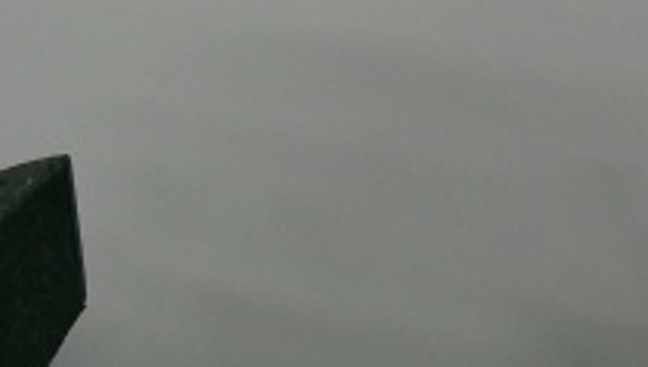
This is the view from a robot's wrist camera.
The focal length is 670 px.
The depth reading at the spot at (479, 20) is 0.16 m.
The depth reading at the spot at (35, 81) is 0.15 m.
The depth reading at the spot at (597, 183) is 0.13 m.
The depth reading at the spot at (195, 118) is 0.14 m.
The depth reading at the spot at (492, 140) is 0.14 m.
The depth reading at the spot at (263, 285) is 0.12 m.
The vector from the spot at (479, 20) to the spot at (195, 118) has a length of 0.07 m.
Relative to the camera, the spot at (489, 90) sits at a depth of 0.15 m.
